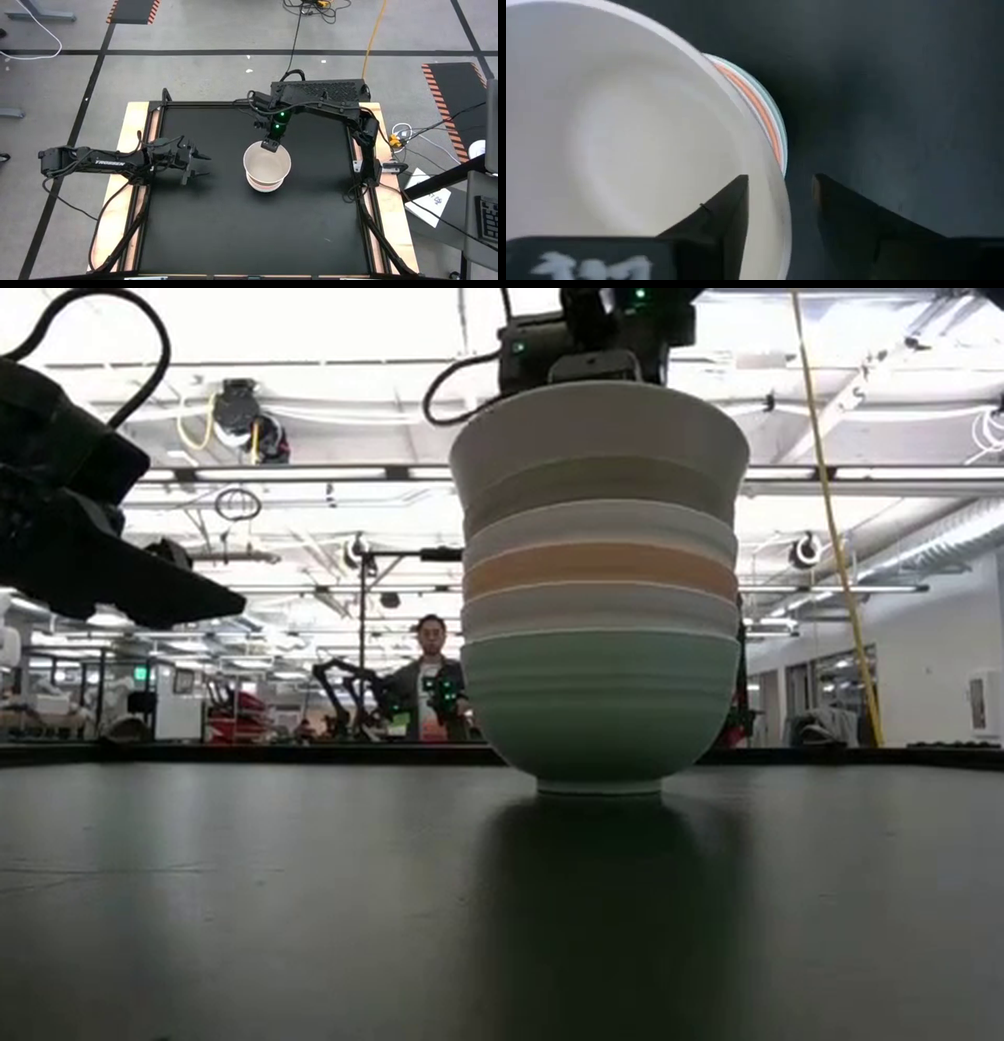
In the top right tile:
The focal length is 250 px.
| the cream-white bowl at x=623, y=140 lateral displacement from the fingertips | 9.6 centimeters left |
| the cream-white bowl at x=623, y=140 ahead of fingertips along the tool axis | 5.2 centimeters |
